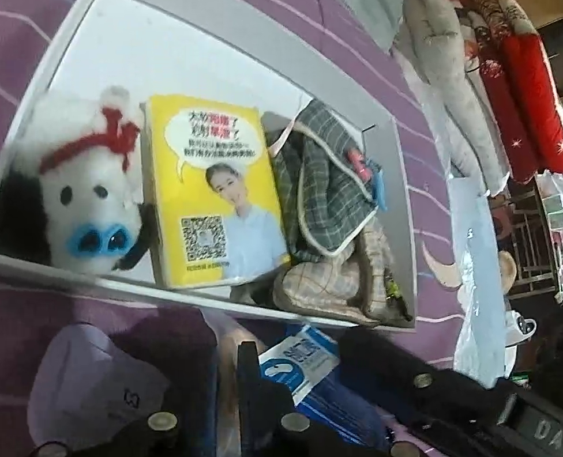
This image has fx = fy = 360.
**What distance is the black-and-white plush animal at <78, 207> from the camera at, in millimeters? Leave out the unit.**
106

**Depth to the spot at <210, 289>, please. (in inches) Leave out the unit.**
6.3

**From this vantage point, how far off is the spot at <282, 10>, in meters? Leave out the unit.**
0.260

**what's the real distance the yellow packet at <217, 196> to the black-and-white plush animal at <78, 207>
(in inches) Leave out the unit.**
2.8

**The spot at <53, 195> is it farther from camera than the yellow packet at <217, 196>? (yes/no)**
No.

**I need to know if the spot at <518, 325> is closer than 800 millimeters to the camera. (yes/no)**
No.

